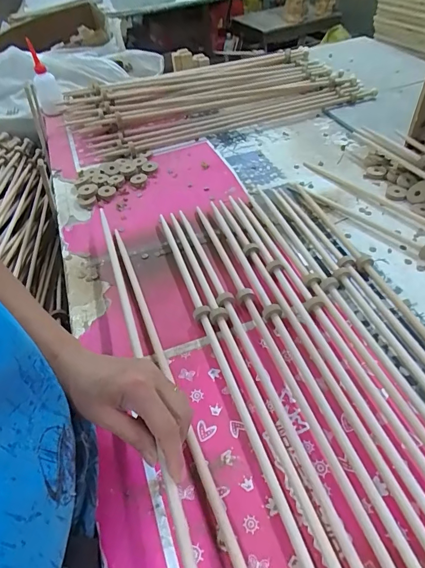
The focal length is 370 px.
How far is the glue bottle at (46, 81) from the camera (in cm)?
103.7
